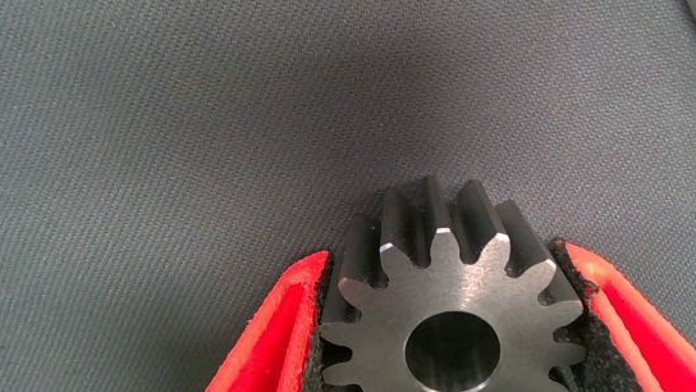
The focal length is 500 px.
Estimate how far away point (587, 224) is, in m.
0.10
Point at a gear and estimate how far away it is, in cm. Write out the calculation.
Pixel: (448, 304)
Edges: (324, 312), (581, 312)
Size in pixels = 581 - 324 = 257 px
Real size ~ 3.9 cm
Distance = focal length * real size / size in pixels = 500 * 3.9 / 257 = 7.6 cm
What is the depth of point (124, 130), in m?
0.09
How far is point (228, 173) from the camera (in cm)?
9.1
